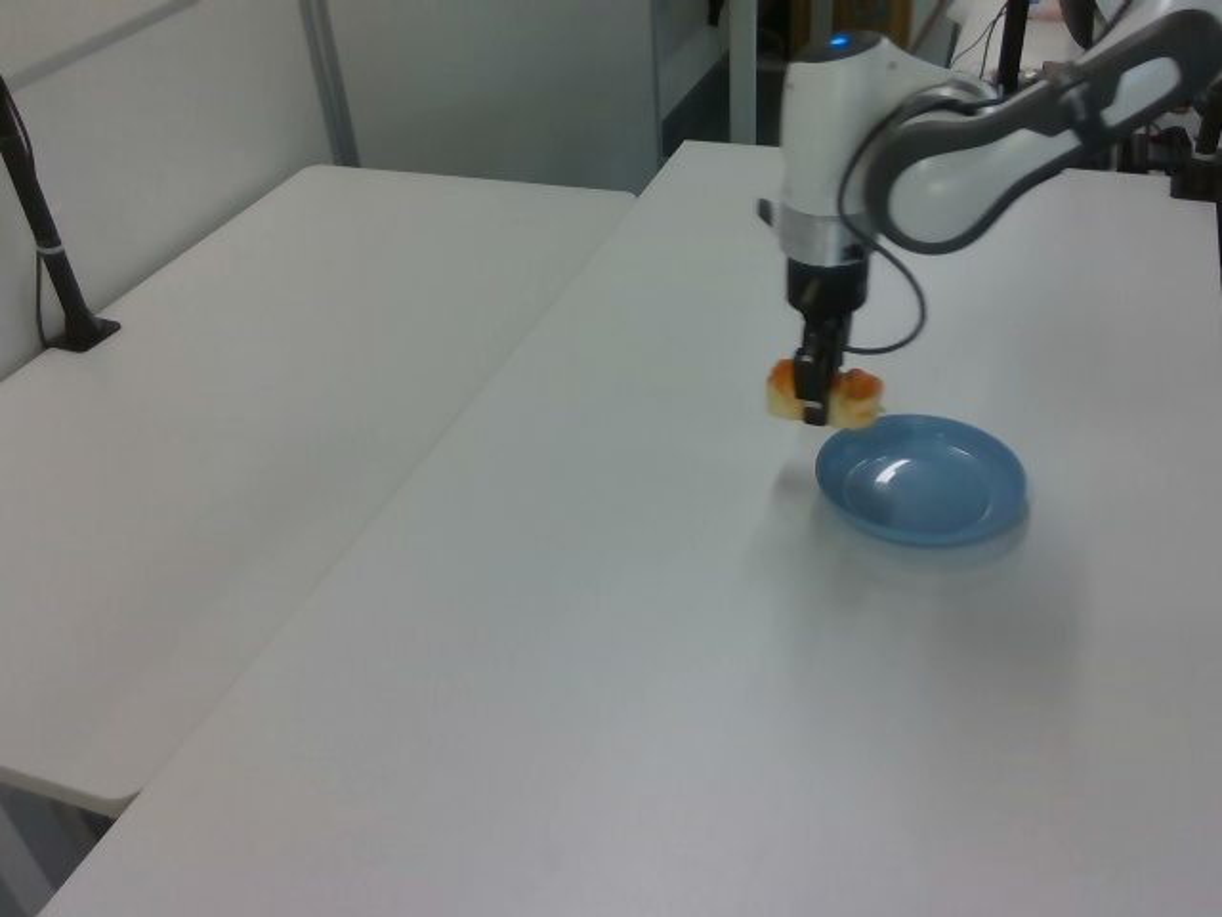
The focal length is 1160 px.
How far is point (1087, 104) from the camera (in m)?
0.803
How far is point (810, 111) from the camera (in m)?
0.925
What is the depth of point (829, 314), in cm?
103.4
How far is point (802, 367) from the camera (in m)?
1.043
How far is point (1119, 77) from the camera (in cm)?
79.2
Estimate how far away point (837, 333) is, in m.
1.063
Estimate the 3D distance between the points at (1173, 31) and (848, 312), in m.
0.344
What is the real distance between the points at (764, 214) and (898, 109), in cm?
17.3
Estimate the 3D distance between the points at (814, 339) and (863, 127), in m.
0.199
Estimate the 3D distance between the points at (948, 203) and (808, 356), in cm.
22.4
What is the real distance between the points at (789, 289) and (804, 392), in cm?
9.7
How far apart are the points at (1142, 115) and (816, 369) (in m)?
0.337
